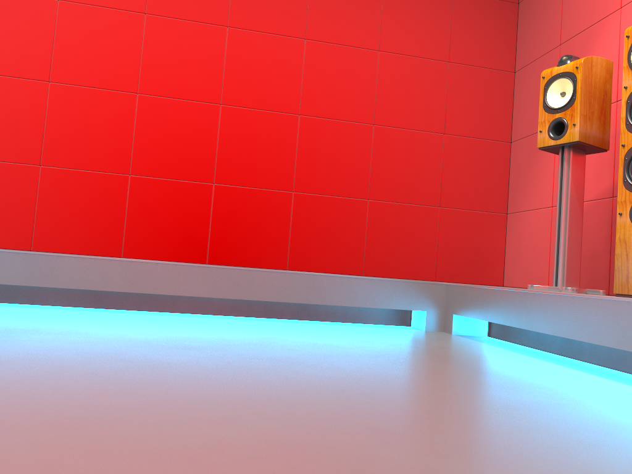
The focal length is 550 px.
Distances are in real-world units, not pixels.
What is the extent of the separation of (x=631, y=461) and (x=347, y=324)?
1.95m

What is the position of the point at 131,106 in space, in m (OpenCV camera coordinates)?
(-1.12, -0.79, 3.31)

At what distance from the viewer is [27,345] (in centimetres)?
150

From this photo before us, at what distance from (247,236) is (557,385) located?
2.24 metres

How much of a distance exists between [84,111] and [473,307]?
2.47m

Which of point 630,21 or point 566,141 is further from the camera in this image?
point 630,21

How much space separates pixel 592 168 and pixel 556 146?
0.71 meters

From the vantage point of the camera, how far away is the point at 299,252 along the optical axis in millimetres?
3477

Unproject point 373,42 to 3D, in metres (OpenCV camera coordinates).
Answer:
(0.38, -1.30, 3.64)

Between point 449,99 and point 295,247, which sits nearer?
point 295,247

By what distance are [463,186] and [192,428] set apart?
3.17m

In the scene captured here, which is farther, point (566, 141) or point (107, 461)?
point (566, 141)

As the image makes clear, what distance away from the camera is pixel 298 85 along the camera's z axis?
352 cm

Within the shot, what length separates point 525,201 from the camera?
3.57m

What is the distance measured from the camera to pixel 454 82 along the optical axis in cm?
374

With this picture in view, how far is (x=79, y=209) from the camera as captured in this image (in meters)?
3.23

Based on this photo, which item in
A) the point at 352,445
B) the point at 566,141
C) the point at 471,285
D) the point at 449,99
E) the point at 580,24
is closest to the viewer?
the point at 352,445

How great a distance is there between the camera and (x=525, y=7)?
3.78m

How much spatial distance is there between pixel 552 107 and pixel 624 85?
0.43 m

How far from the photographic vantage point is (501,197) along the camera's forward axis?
3.78 m

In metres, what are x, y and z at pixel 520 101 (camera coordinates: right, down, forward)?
(1.40, -0.92, 3.74)

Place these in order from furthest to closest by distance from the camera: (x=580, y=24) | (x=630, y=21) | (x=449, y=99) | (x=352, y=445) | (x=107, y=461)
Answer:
(x=449, y=99)
(x=580, y=24)
(x=630, y=21)
(x=352, y=445)
(x=107, y=461)

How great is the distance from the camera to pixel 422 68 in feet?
12.1
